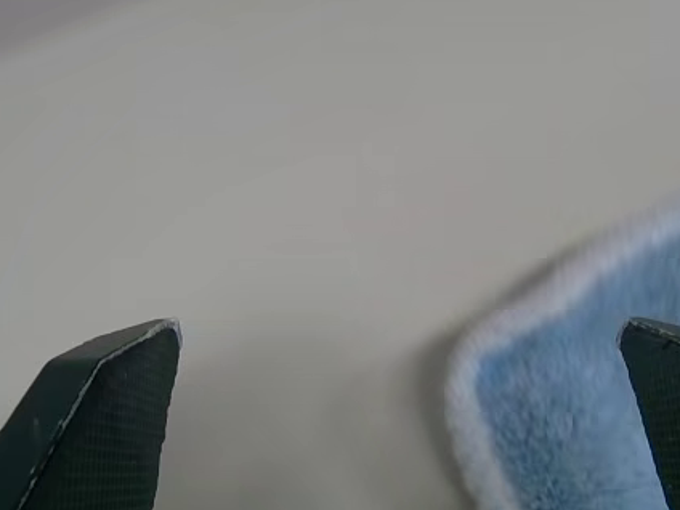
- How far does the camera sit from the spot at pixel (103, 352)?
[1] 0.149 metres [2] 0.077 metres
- 2
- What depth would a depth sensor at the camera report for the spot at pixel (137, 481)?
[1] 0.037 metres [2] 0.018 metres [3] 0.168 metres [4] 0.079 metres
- 4
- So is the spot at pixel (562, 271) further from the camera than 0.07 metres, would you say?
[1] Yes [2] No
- 1
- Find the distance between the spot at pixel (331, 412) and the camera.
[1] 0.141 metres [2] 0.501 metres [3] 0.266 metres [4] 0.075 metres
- 1
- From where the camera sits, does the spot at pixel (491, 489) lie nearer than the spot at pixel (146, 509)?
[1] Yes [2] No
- 2
